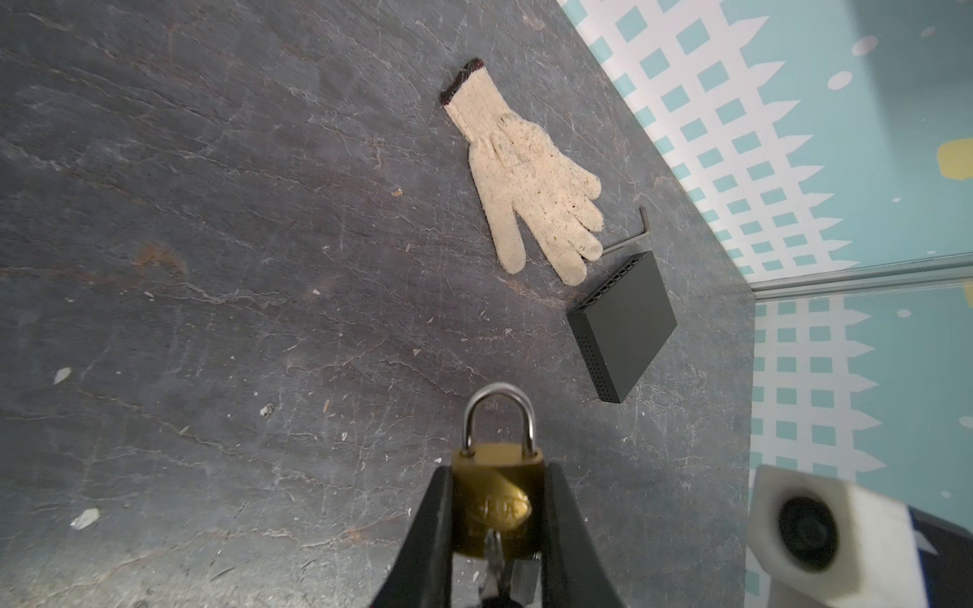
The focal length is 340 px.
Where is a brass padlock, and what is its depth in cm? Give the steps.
Pixel: (498, 471)
Edge pixels: (452, 470), (544, 470)
Size in pixels = 544 - 452 = 92 px
Real size: about 2.3 cm
Distance = focal length * real size / size in pixels = 340 * 2.3 / 92 = 8.5 cm
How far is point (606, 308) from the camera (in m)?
0.35
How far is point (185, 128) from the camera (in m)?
0.18
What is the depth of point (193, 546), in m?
0.17
